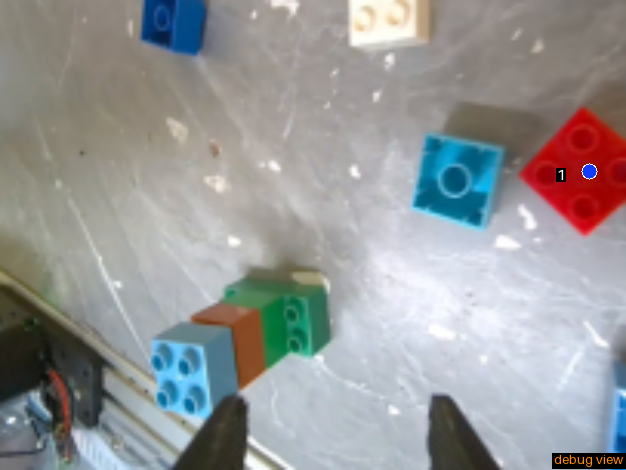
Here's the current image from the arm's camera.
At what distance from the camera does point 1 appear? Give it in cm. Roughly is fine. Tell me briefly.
Roughly 15 centimeters.

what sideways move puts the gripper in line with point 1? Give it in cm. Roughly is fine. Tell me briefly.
Something like 9 centimeters to the right.

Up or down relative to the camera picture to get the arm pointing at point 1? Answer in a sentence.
Move up in the image.

